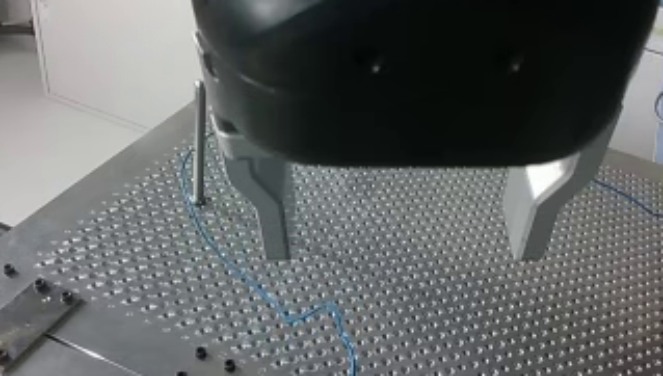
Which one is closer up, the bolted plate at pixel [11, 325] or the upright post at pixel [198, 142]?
bolted plate
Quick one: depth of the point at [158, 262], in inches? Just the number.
26.3
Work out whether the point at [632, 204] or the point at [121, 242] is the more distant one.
point at [632, 204]
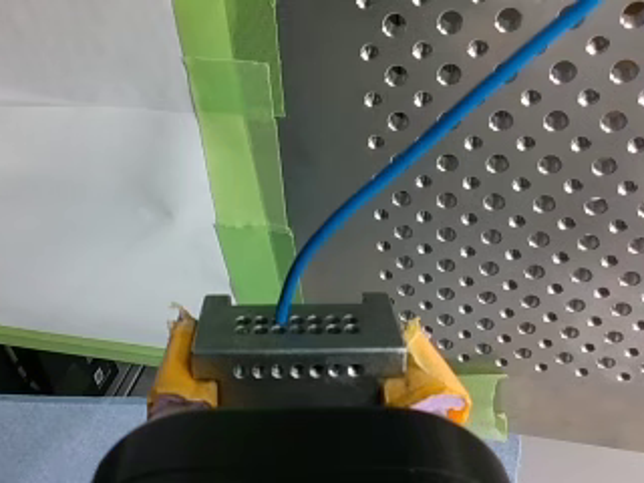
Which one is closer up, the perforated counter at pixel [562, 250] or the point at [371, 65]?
point at [371, 65]
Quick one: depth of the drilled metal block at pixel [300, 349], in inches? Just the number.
4.6
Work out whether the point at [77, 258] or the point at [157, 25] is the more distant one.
point at [77, 258]
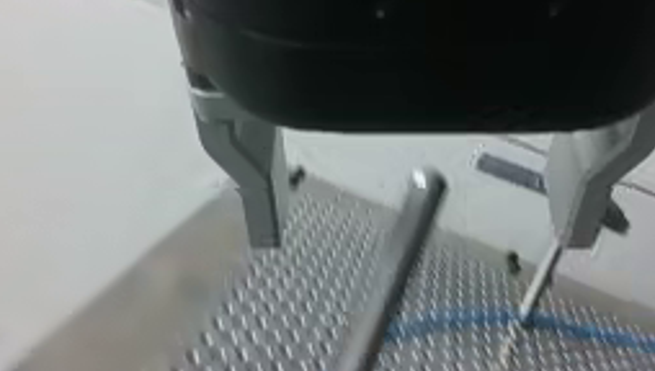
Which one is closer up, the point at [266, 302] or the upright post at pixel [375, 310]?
upright post at pixel [375, 310]
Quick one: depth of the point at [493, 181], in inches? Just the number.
45.8
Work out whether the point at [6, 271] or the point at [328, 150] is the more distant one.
point at [6, 271]
